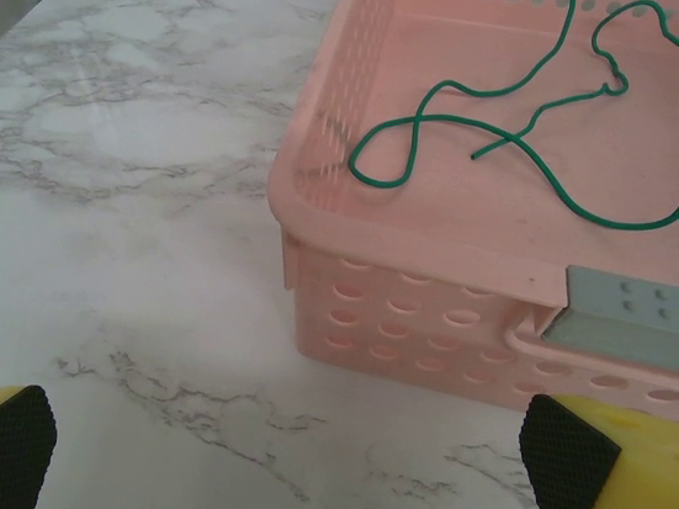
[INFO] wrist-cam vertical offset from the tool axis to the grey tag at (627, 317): 2.0cm up
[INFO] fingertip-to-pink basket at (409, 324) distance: 4.7cm
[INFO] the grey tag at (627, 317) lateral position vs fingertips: 6.5cm right
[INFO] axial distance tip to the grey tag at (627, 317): 0.7cm
